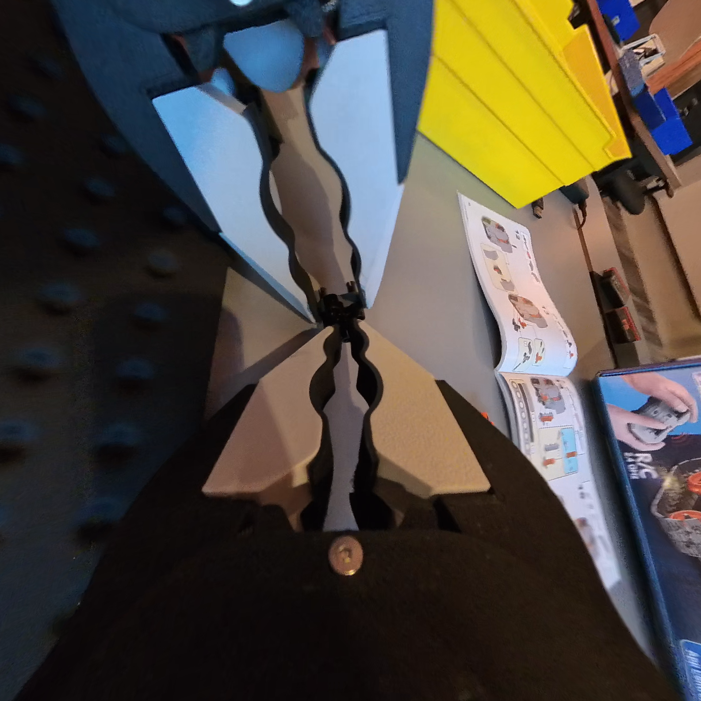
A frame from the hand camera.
Length of the straight line joining the connector at x=340, y=306 and the spot at x=101, y=307? Report lengths in centimeters. 9.5
Looking at this photo, what's the depth of the spot at x=283, y=493? Report lengths in centimeters. 6.6
Would the connector at x=340, y=306 be more than 10 cm from the camera in this shot? yes
How far is it from the spot at x=283, y=493 over to the spot at x=295, y=440? Report lengths in centimeters. 1.3
distance from camera to the spot at x=686, y=471? Report lengths in centimeters. 25.7
